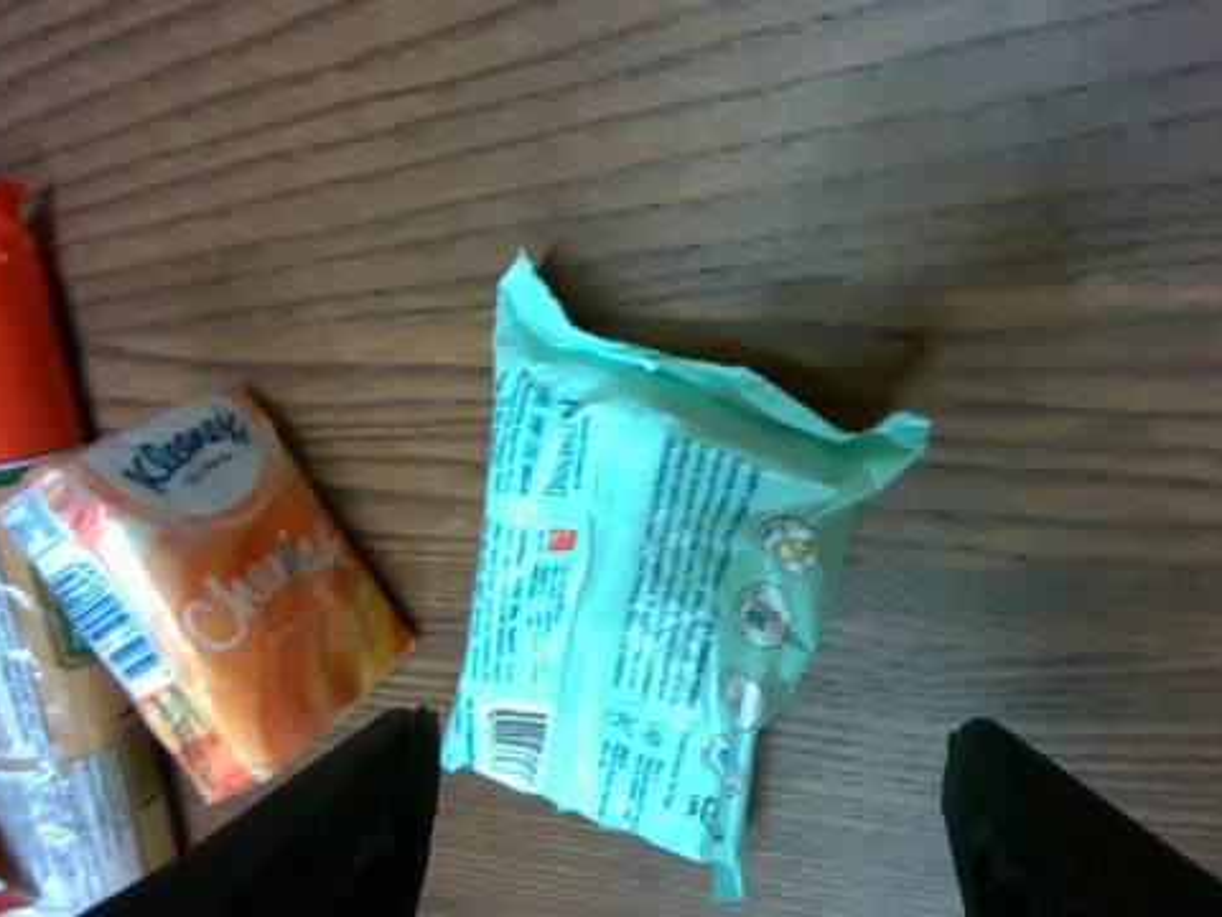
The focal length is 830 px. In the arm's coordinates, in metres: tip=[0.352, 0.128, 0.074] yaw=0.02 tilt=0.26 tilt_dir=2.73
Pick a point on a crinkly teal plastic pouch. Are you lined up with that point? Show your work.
Crinkly teal plastic pouch: at (675, 487)
Going straight down, the gripper lands at: (767, 557)
Offset right in the image ≈ -0.016 m
Offset up in the image ≈ 0.012 m
Image right, in the arm's axes = (cos(yaw), sin(yaw)) = (cos(0.02), sin(0.02)) = (1.000, 0.020)
Image up, in the arm's axes = (-sin(yaw), cos(yaw)) = (-0.020, 1.000)
Move = offset right * image right + offset up * image up = -0.016 * (1.000, 0.020) + 0.012 * (-0.020, 1.000) = (-0.016, 0.012) m
Target = tip + move = (0.352, 0.128) + (-0.016, 0.012) = (0.336, 0.140) m
Distance to move = sqrt((-0.016)^2 + 0.012^2) = 0.02000 m
Lined up (within 0.02 m)? 0.02000 >= 0.02, so no
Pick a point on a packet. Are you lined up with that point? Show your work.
Packet: at (171, 526)
Going straight down, the gripper lands at: (767, 557)
Offset right in the image ≈ -0.115 m
Offset up in the image ≈ -0.002 m
Image right, in the arm's axes = (cos(yaw), sin(yaw)) = (cos(0.02), sin(0.02)) = (1.000, 0.020)
Image up, in the arm's axes = (-sin(yaw), cos(yaw)) = (-0.020, 1.000)
Move = offset right * image right + offset up * image up = -0.115 * (1.000, 0.020) + (-0.002) * (-0.020, 1.000) = (-0.115, -0.004) m
Target = tip + move = (0.352, 0.128) + (-0.115, -0.004) = (0.237, 0.124) m
Distance to move = sqrt((-0.115)^2 + (-0.004)^2) = 0.115 m
Lined up (within 0.02 m)? 0.115 >= 0.02, so no
